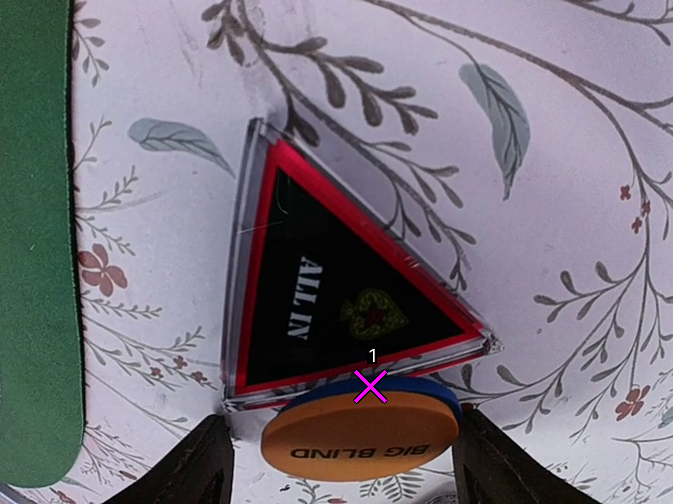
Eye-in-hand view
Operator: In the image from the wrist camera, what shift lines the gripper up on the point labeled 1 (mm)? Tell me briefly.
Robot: 6 mm right and 28 mm up, roughly.
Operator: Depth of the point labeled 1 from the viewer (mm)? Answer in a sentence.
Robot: The depth is 74 mm.
